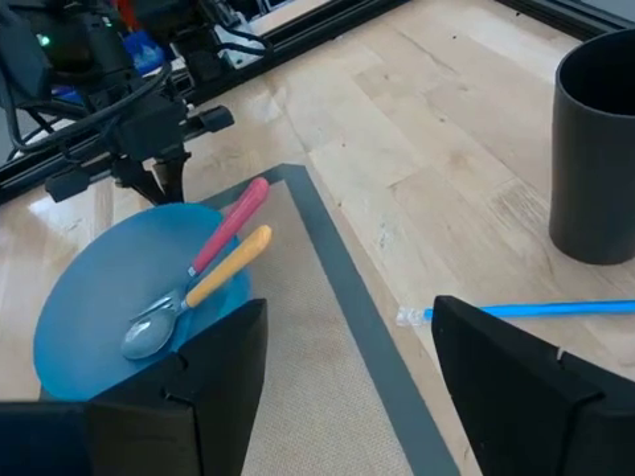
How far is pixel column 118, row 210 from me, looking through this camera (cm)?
50.3 cm.

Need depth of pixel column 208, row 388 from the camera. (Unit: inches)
2.4 in.

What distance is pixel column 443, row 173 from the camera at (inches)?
15.1 in.

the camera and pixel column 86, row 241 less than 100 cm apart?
Yep.

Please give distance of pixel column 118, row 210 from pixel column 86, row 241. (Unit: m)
0.050 m.

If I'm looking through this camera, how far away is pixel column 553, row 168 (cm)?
26.8 cm.

